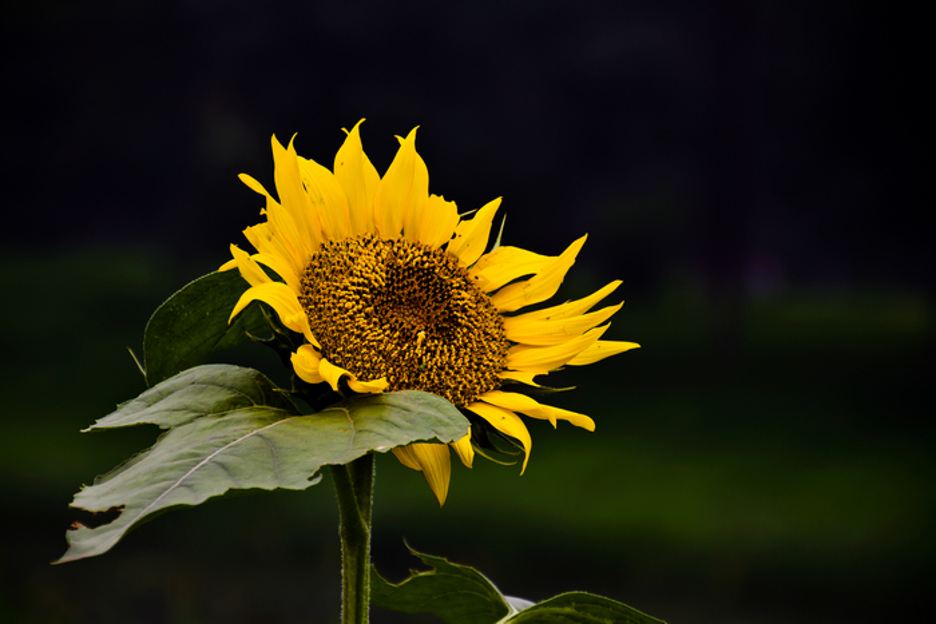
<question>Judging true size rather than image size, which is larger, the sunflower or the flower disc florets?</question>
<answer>That would be the sunflower.</answer>
